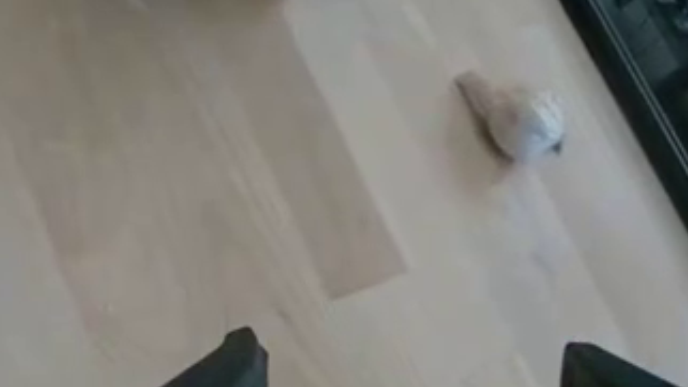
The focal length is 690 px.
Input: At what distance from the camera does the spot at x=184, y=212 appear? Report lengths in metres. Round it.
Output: 0.24
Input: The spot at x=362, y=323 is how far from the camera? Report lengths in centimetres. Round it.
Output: 27
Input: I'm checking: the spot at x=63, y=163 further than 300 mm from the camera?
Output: No
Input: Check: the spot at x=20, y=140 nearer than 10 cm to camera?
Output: No
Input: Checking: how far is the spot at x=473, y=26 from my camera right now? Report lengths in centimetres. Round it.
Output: 44
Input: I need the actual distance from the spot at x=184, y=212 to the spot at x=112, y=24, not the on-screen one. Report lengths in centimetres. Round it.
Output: 8
